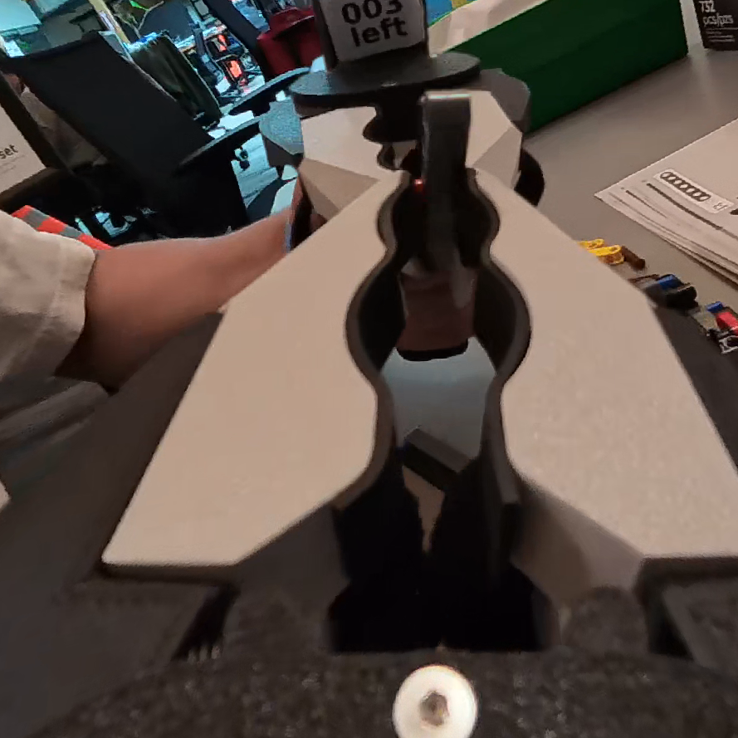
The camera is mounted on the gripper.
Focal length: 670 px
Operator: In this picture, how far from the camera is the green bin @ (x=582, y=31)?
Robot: 0.511 metres
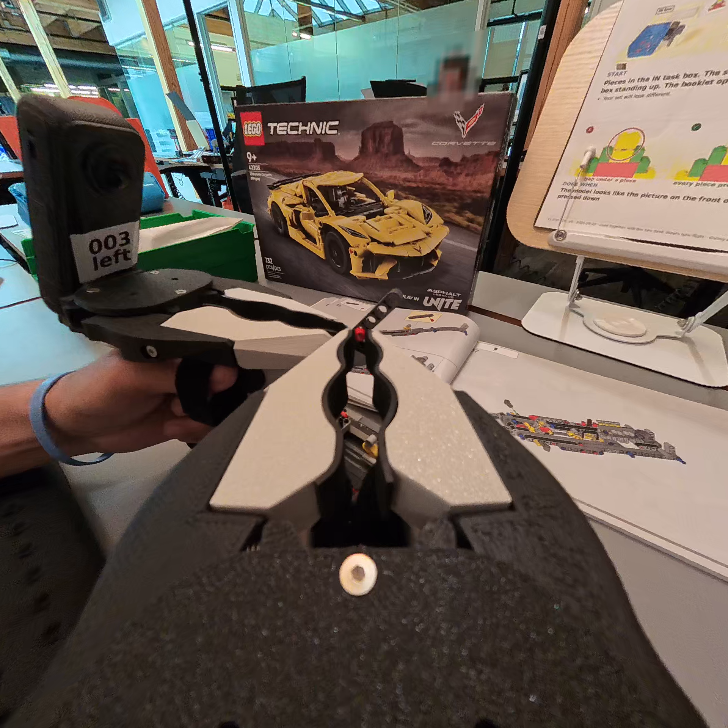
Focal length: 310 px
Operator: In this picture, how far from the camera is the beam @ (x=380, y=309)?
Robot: 0.153 metres
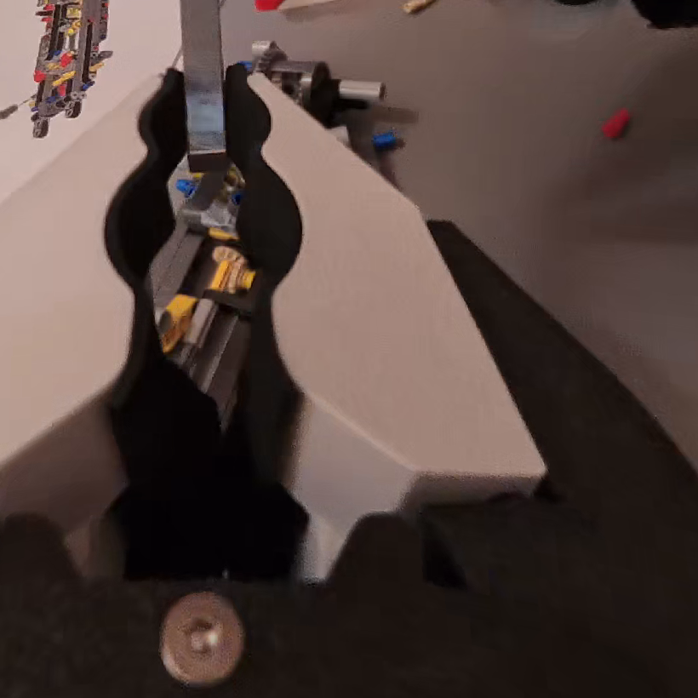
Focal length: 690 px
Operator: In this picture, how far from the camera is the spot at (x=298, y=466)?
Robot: 0.077 metres
